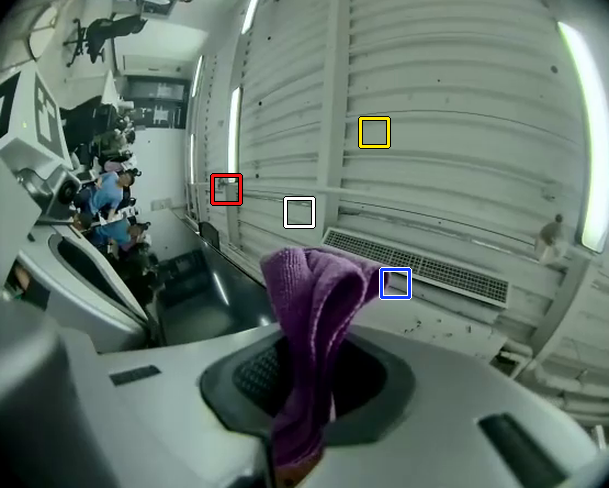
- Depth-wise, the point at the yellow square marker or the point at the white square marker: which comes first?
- the point at the yellow square marker
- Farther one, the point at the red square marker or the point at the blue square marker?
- the point at the red square marker
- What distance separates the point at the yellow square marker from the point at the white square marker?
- about 107.5 centimeters
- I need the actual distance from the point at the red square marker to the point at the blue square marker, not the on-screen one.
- about 270.1 centimeters
